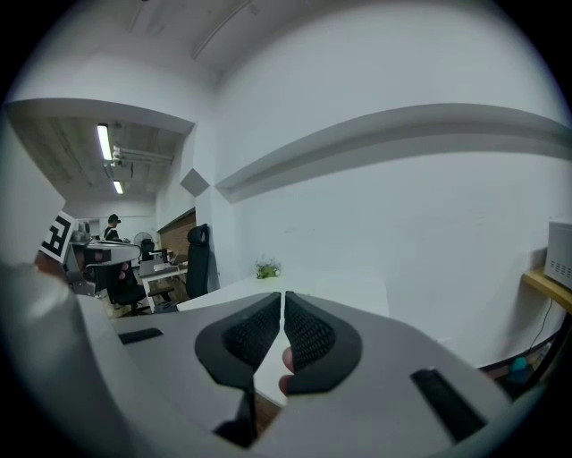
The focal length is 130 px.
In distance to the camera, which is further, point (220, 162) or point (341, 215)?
point (220, 162)

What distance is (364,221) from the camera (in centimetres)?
58.6

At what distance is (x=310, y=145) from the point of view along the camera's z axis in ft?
2.09

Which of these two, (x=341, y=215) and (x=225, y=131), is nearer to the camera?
(x=341, y=215)

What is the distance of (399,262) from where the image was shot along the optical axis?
0.50m

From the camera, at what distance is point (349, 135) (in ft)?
1.80

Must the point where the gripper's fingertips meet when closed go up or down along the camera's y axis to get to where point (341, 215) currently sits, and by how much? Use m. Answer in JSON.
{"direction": "up", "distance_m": 0.112}

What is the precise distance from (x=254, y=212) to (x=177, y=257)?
1.26m

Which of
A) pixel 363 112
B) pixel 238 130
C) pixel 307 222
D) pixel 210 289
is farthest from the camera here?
pixel 210 289

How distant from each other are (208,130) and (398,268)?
1.73m

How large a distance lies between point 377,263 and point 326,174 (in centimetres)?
51.4

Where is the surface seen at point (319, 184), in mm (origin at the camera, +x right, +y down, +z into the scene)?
(181, -229, 702)

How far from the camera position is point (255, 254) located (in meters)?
1.01

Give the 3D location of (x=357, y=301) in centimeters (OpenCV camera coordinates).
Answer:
(28.2, 29.4, 45.3)

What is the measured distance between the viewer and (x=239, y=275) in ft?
3.74

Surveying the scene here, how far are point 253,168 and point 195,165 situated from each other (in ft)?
1.76

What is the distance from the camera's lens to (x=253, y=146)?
29.42 inches

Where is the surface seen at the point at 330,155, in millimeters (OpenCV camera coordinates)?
(237, -386, 656)

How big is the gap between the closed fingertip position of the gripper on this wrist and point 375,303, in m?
0.52

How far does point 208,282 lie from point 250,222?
2.397ft

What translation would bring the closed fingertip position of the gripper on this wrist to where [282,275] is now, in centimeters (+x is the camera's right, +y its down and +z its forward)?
(-1.4, 26.7, 74.3)

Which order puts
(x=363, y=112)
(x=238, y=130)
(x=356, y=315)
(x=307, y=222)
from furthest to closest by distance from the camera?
1. (x=238, y=130)
2. (x=307, y=222)
3. (x=363, y=112)
4. (x=356, y=315)

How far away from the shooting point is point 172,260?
53.16 inches

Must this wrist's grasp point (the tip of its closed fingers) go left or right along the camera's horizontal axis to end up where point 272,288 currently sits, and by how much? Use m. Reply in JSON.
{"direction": "left", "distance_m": 0.067}

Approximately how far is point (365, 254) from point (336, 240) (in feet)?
0.52

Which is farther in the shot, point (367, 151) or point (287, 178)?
point (287, 178)

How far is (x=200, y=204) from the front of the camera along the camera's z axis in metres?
1.16
